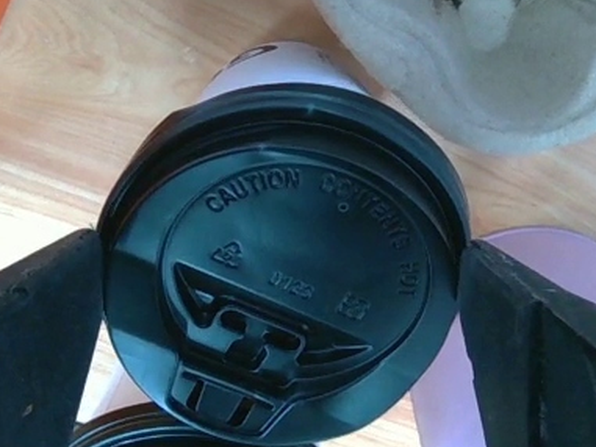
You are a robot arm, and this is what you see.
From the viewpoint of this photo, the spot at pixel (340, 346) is 6.2 in away.
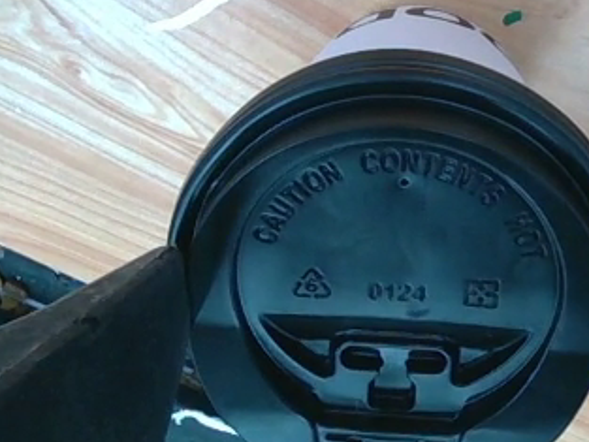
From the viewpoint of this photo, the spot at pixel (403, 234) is 5.5 in away.
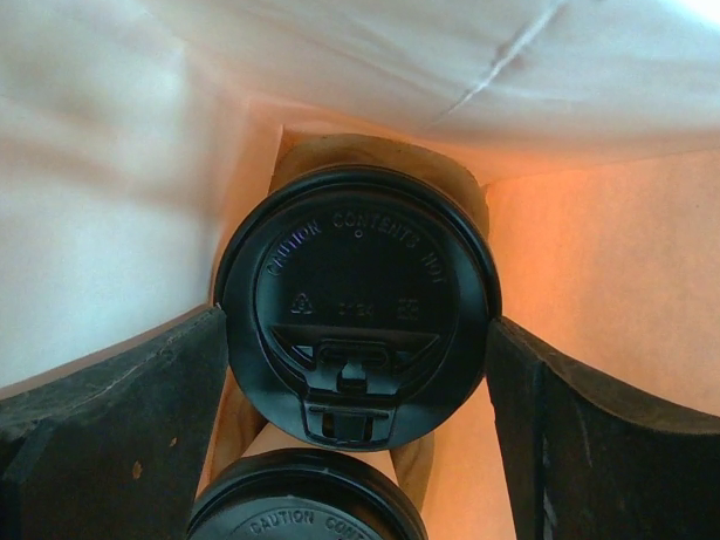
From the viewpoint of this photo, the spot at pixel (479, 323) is 5.5 in away.
